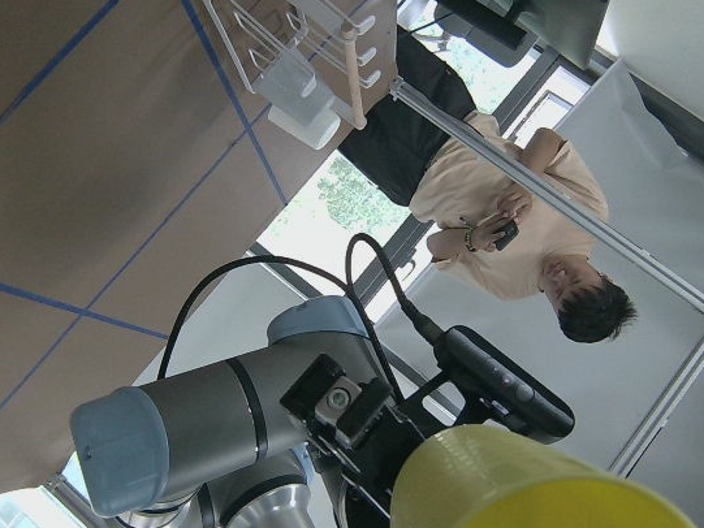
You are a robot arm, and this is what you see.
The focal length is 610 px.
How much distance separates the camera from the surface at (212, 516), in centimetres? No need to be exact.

Around 60 cm

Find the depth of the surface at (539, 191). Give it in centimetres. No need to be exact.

Around 136 cm

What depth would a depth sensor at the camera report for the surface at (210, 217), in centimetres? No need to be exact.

Around 112 cm

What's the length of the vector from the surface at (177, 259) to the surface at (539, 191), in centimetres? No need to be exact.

Around 79 cm

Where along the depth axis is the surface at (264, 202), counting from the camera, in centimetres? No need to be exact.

Around 129 cm

